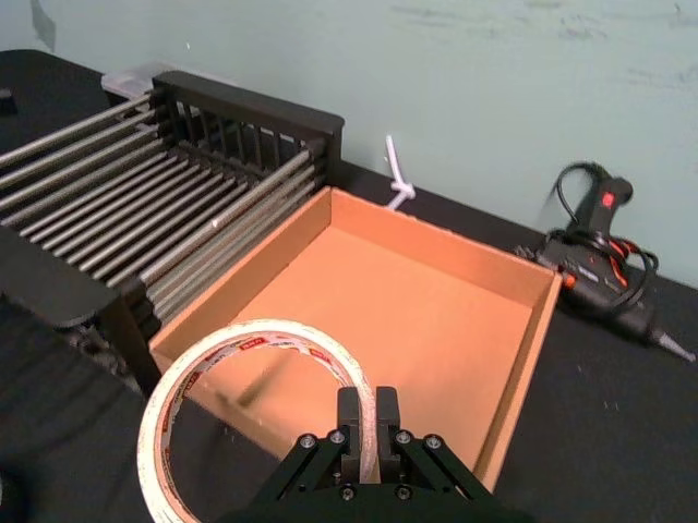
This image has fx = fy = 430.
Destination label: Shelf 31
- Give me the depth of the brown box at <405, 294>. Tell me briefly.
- It's roughly 33.7 cm from the lens.
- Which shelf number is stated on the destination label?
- 31
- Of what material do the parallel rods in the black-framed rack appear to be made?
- Shiny metal
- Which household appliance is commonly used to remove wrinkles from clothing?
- An iron
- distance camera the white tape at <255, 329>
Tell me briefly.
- Looks like 19.2 cm.
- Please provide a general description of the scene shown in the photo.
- A black gripper holds a roll of tape above an open, shallow orange-brown box on a dark work surface. To the left of the box stands a black-framed rack with parallel metal rods, and to the right lies a dark handheld tool with a coiled cable. A pale wall is visible in the background.
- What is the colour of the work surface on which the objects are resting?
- Black
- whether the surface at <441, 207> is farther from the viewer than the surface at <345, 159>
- no
